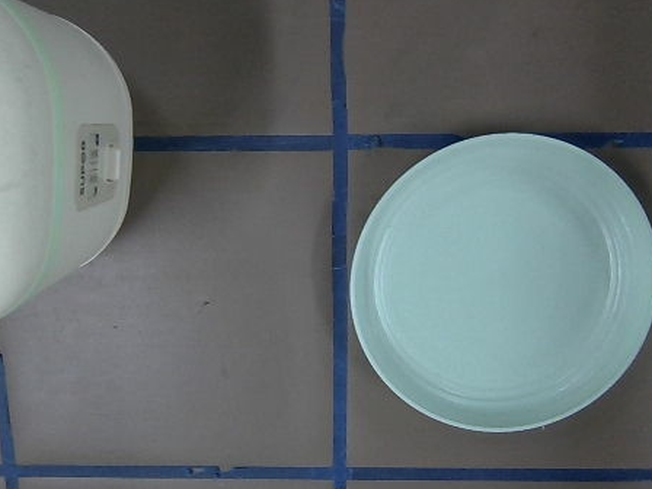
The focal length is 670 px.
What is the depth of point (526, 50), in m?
0.431
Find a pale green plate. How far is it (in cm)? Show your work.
Location: (505, 265)
Edge pixels: (505, 134), (505, 430)
Size in pixels = 430 - 134 = 296 px
Physical size ≈ 20.2 cm
Distance = focal length × physical size / size in pixels = 670 × 20.2 / 296 = 45.7 cm
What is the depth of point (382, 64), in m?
0.435
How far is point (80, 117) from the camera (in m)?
0.327
